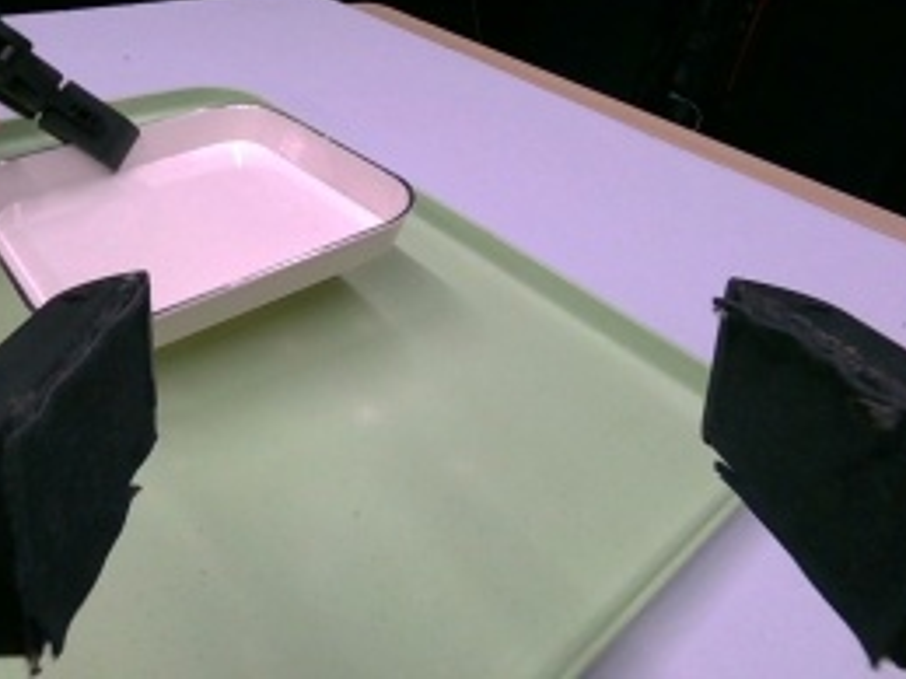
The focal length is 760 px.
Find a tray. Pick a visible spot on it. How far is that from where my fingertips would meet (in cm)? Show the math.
Where the fingertips would meet: pixel (415, 303), depth ≈ 11.2 cm
Tray: pixel (239, 208), depth ≈ 34.9 cm
Forward = object depth − fingertip depth = 34.9 − 11.2 = 23.7 cm
Right of the fingertips ≈ -6.2 cm
Down from the fingertips ≈ -3.0 cm
Straight-line distance = √(forward² + right² + down²) = √(23.7² + (-6.2)² + (-3.0)²) = 24.7 cm
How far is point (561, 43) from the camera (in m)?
1.824
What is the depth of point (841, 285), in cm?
38.7
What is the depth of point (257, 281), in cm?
26.6
